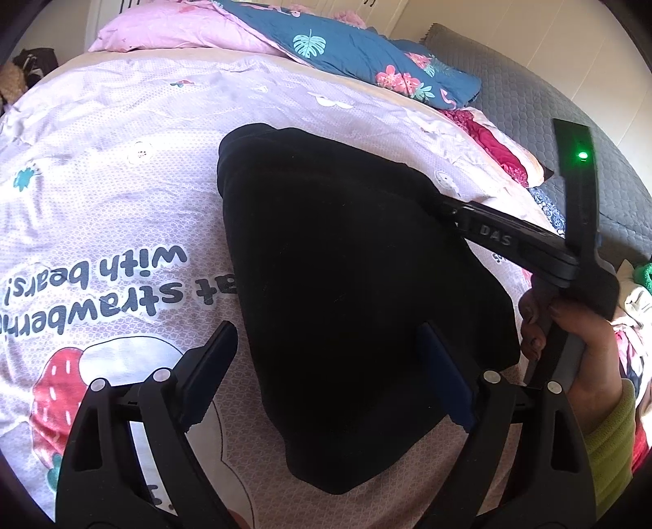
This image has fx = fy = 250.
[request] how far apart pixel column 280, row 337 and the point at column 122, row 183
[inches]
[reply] About 8.1 in
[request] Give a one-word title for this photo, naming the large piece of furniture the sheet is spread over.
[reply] Bed
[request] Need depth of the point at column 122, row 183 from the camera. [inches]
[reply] About 6.6 in
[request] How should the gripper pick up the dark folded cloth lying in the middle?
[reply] Pinch an edge and lift gently.
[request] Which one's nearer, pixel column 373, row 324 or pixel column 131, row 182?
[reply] Pixel column 373, row 324
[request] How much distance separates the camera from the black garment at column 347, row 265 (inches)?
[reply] About 5.2 in
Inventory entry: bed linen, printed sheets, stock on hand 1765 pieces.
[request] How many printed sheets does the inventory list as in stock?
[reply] The inventory lists 1765 pieces in stock.
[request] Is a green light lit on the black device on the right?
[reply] Yes, a small green light is glowing near its top.
